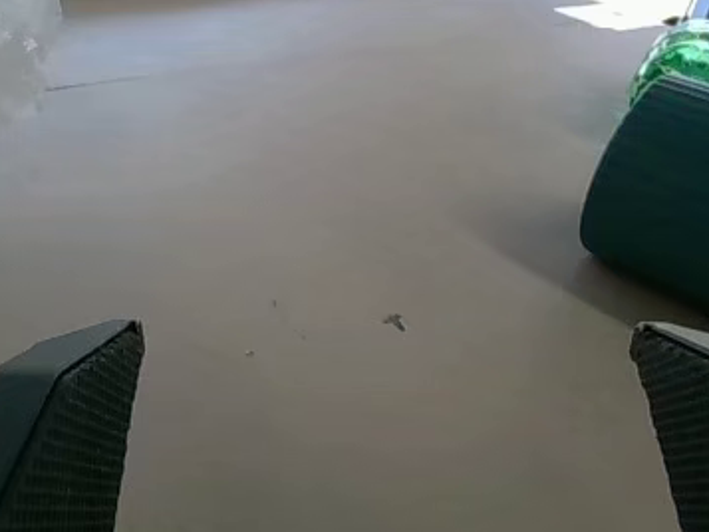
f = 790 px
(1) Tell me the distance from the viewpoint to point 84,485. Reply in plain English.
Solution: Approximately 7.7 centimeters.
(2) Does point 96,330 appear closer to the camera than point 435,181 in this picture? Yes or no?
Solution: yes
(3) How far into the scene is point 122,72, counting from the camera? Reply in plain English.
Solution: Approximately 35.1 centimeters.
